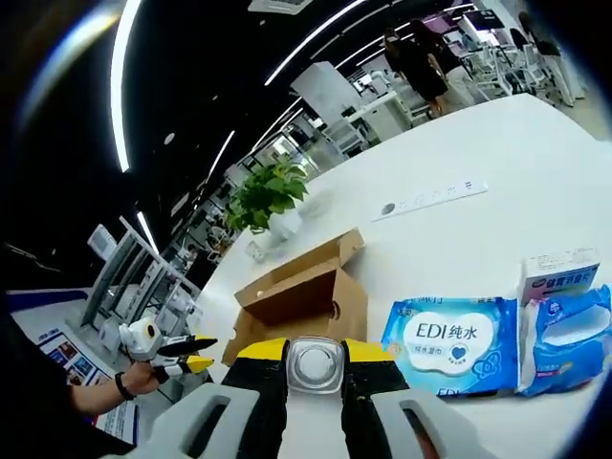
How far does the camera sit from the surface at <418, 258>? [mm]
322
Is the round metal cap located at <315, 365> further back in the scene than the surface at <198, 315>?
no
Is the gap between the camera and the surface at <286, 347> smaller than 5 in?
yes
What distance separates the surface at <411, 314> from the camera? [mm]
229
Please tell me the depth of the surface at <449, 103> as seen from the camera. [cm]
174.0
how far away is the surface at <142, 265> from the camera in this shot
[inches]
108.2
